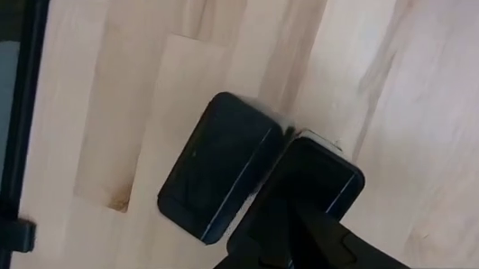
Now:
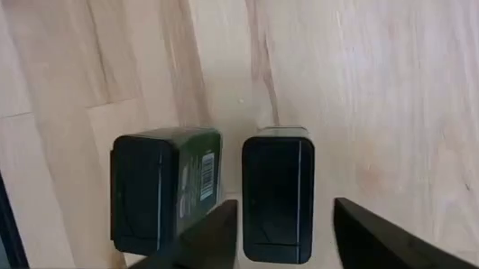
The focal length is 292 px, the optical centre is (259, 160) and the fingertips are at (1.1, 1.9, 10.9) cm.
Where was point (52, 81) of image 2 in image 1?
out of view
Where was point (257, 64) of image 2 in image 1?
[370, 78]
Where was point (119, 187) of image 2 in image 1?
[197, 144]
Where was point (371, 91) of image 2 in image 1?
[470, 163]
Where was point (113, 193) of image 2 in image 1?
[187, 149]
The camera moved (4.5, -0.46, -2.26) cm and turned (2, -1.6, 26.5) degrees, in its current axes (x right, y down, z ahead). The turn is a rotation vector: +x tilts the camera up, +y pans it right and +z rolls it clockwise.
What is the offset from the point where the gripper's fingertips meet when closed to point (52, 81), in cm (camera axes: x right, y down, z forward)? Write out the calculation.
Same point in image 1: out of view, so can't triangulate
Depth by eye ≈ 21.7 cm
Right of the camera ≈ -15.6 cm
Down from the camera ≈ -5.9 cm
Offset = (right, down, depth) − fingertips = (-15.6, -5.9, 21.7) − (1.1, 1.9, 10.9) = (-16.7, -7.8, 10.8) cm
Between the fingers? no
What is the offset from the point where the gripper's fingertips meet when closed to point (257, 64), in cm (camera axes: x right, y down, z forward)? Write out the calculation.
Same point in image 1: (370, 78)
Lens distortion: small
Corrected for the turn = (370, 78) rotated by (-2, 1.6, -26.5) degrees = (332, 45)
Shift in x = 332 − 257 = 75 px
Pixels from centre = 332 − 259 = 73 px
Depth = (focal length × move right − pixels from centre × move ahead) / shift = (292 × 4.5 − 73 × (-2.26)) / 75 = (1314 − (-164.98)) / 75 = 1478.98 / 75 = 19.7 cm
Right of the camera = (x − centre x) × depth / focal length = (257 − 259) × 19.7 / 292 = -0.1 cm
Down from the camera = (y − centre y) × depth / focal length = (64 − 160) × 19.7 / 292 = -6.5 cm
Offset = (right, down, depth) − fingertips = (-0.1, -6.5, 19.7) − (1.1, 1.9, 10.9) = (-1.2, -8.4, 8.8) cm
Between the fingers? no
